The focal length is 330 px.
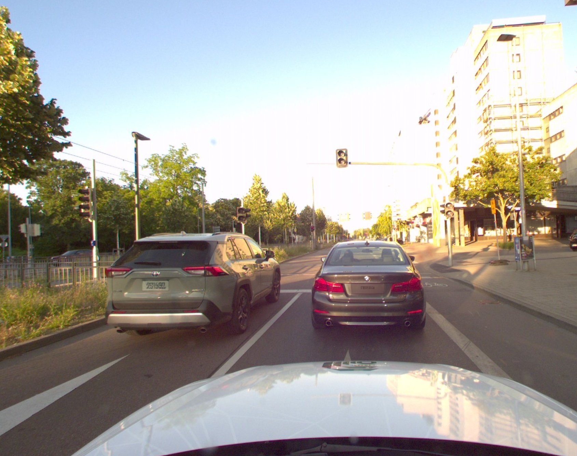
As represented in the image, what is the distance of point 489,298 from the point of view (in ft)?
24.0

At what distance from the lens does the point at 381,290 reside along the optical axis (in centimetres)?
451

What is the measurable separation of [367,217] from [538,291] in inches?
2654

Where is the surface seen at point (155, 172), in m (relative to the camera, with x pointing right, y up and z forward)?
(-26.88, 11.40, 75.75)

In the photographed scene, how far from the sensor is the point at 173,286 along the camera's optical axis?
4.88m

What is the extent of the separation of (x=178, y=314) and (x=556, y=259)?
15947 millimetres

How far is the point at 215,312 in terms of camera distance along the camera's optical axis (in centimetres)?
485

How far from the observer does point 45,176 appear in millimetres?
8223

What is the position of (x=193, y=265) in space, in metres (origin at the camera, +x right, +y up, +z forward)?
(-1.27, -0.52, 4.91)

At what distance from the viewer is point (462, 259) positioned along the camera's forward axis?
18159 millimetres

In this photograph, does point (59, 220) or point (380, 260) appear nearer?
point (380, 260)

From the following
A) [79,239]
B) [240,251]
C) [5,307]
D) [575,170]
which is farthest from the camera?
[79,239]

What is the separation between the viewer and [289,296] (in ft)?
28.7

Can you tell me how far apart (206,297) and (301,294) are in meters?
4.58

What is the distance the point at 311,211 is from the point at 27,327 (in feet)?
154

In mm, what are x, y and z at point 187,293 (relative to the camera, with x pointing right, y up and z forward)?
(-1333, -892, 4864)

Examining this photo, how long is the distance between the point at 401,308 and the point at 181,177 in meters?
67.9

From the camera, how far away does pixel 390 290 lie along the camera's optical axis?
4486mm

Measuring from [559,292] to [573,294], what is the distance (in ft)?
1.07

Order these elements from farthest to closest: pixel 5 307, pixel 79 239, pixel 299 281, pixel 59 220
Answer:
pixel 59 220 → pixel 79 239 → pixel 299 281 → pixel 5 307

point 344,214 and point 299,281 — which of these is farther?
point 344,214

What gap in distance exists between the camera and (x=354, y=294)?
4610 millimetres

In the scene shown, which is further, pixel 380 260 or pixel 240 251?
pixel 240 251
